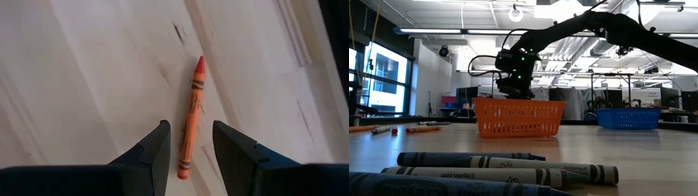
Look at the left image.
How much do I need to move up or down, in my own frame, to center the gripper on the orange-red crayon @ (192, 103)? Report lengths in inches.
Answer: Up: 0.3 inches.
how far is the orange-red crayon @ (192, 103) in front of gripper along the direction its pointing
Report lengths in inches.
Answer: 0.8 inches.
